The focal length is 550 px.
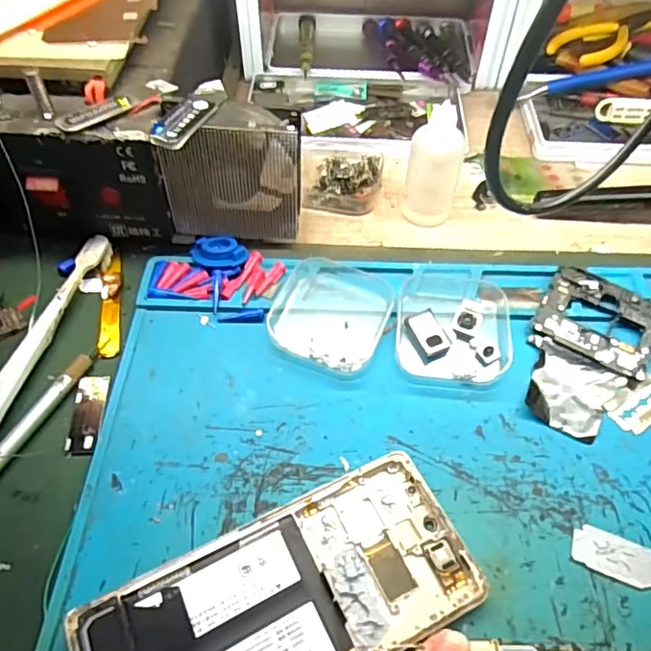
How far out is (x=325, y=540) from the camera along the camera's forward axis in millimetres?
250

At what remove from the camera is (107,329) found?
1.061ft

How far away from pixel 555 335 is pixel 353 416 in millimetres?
129

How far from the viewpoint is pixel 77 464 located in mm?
277

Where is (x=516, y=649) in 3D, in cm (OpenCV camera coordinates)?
(7.8, 13.3, 22.7)

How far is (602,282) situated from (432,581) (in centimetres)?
20.9

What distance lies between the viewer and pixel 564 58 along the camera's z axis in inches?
18.50

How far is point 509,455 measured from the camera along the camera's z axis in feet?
0.917

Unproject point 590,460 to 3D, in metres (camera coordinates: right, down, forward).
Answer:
(0.134, 0.068, 0.279)

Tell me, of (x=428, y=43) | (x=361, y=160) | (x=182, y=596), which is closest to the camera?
(x=182, y=596)

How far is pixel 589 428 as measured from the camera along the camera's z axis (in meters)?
0.289

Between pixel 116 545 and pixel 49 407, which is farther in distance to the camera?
pixel 49 407

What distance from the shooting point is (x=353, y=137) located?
43.5cm

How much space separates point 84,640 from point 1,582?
53mm

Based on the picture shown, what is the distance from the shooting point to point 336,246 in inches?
14.61

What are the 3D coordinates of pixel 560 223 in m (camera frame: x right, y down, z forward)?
(0.167, -0.073, 0.393)

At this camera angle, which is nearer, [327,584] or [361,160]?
[327,584]

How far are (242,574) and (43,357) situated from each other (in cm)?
16.9

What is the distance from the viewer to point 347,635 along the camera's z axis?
0.226m

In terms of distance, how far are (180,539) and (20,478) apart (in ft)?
0.285

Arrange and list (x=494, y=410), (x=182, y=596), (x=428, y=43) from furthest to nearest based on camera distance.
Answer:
(x=428, y=43) → (x=494, y=410) → (x=182, y=596)

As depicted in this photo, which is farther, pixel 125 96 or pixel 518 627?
pixel 125 96

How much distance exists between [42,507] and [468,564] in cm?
20.0
